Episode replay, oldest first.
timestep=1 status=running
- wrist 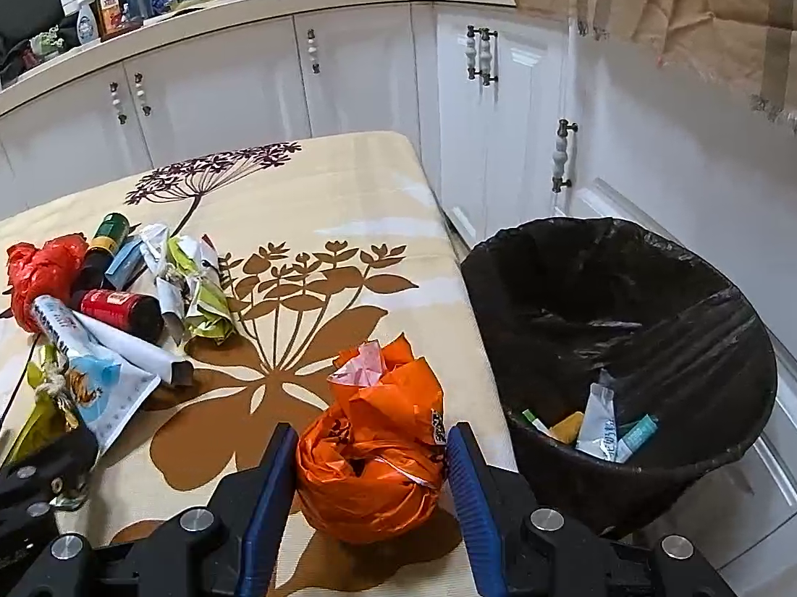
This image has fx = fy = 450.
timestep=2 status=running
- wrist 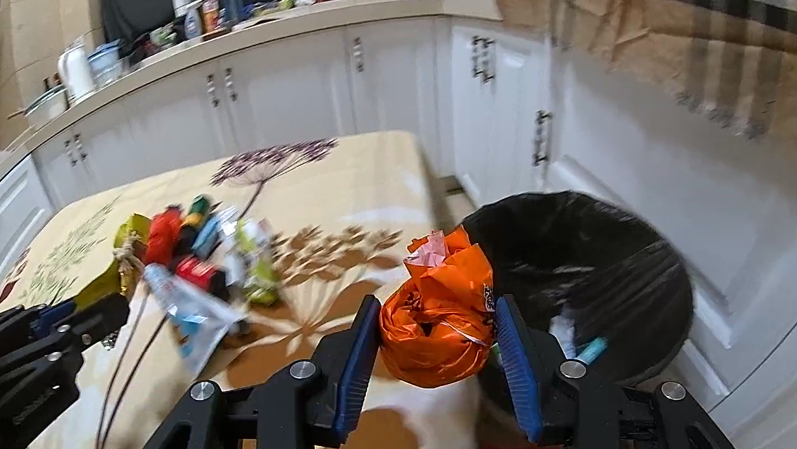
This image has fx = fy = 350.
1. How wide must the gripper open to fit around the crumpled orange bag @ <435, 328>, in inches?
About 1.5 inches.
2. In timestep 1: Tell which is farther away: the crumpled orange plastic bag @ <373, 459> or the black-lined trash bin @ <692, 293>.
The black-lined trash bin.
